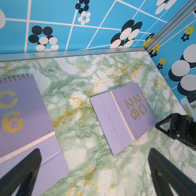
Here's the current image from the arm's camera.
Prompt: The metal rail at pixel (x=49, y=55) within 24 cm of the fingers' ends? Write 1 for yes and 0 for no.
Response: 0

